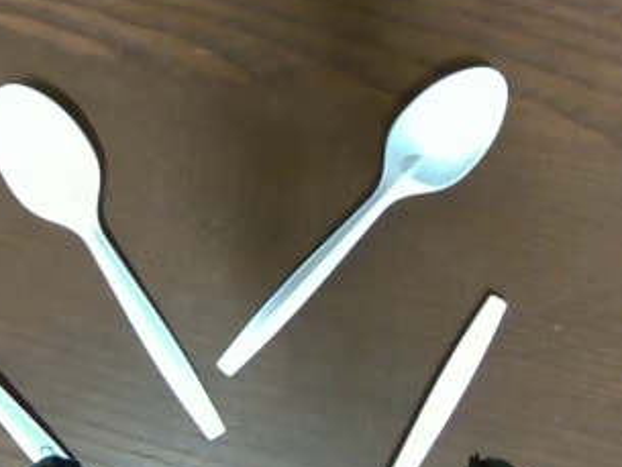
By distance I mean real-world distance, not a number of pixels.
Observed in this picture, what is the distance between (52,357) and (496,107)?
213 mm

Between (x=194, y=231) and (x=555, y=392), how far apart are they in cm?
16.7

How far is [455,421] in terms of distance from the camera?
27.8 centimetres

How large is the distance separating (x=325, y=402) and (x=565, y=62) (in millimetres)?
184

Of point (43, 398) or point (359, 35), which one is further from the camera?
point (359, 35)

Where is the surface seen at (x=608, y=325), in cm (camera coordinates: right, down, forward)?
(12.6, 3.9, 28.9)

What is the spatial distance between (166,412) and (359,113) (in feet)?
0.501

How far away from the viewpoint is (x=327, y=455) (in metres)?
0.271

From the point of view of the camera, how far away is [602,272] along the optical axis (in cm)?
29.2

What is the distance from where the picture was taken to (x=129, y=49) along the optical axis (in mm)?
290

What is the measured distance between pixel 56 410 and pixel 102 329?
3.9 centimetres

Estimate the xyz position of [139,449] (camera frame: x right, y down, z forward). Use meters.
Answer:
(-0.071, 0.089, 0.266)

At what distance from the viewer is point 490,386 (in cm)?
28.1

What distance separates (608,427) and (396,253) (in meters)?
0.115

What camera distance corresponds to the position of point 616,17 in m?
0.310

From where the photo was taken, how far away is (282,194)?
0.938 feet

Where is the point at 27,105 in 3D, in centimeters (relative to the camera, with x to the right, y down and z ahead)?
(-11.7, -5.3, 26.8)

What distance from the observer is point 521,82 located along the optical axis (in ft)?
0.990

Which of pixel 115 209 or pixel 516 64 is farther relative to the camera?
pixel 516 64

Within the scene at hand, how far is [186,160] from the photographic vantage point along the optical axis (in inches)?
11.22
